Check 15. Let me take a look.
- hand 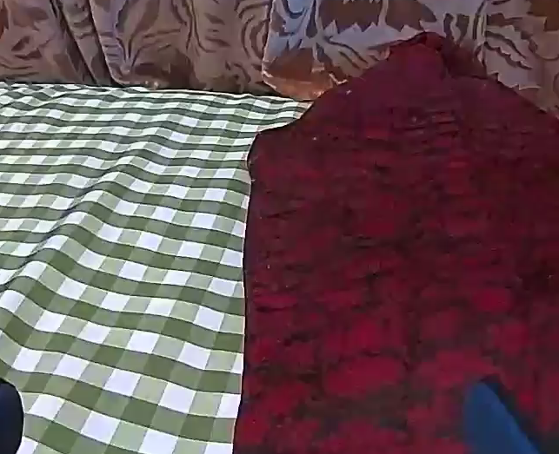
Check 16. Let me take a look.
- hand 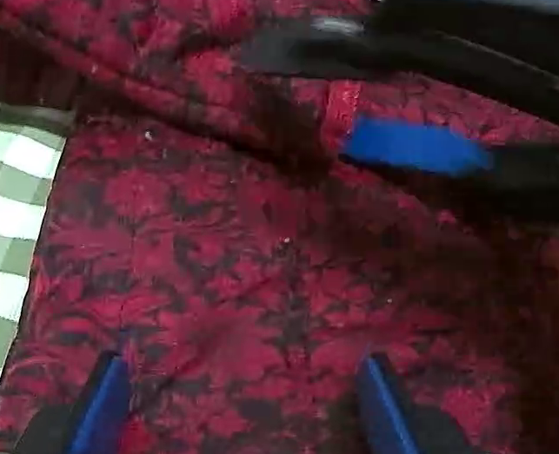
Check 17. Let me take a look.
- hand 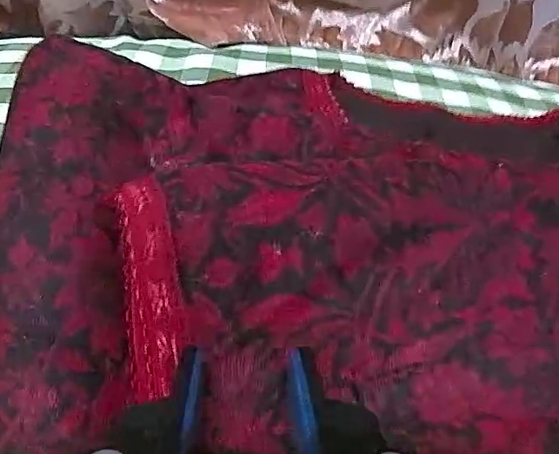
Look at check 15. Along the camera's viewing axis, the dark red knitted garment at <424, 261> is 24.7 cm out.
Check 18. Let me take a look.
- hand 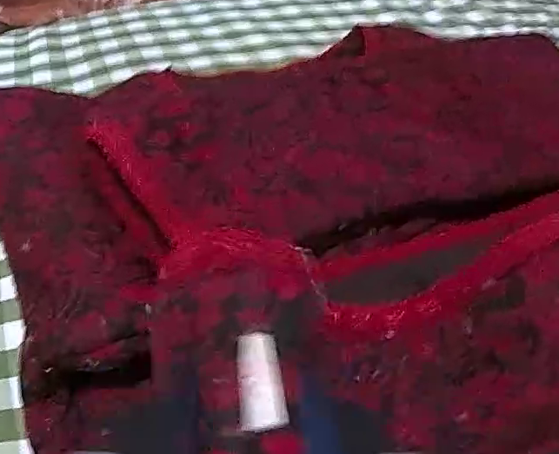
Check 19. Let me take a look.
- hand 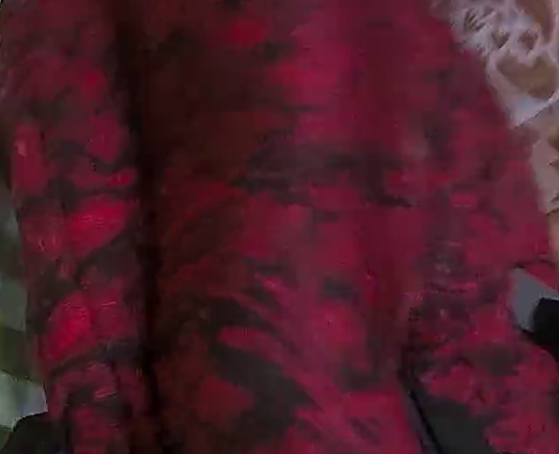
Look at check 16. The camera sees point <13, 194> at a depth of 15.3 cm.
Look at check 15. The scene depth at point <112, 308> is 29.4 cm.
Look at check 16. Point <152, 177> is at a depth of 15.6 cm.
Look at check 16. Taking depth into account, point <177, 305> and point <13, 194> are 6.9 cm apart.
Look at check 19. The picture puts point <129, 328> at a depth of 9.2 cm.
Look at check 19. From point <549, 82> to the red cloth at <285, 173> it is 40.2 cm.
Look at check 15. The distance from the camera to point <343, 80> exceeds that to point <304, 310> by 33.9 cm.
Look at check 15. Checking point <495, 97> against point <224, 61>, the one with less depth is point <495, 97>.
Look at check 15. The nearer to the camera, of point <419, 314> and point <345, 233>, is point <419, 314>.
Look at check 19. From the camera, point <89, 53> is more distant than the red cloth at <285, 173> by 2.1 cm.
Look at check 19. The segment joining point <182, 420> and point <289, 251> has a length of 3.2 cm.
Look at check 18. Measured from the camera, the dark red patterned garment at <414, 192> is 21.5 cm away.
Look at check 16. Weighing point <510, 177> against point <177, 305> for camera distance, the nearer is point <177, 305>.
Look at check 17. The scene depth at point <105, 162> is 15.1 cm.
